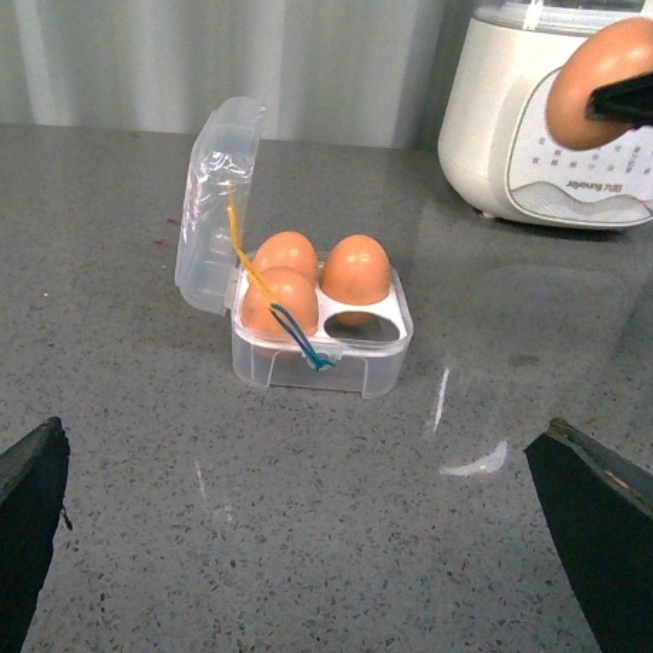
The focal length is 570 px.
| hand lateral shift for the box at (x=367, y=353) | right by 5.4 cm |
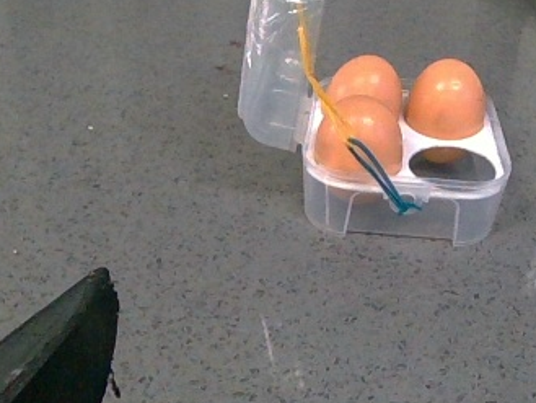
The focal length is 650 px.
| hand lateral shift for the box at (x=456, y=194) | right by 5.2 cm |
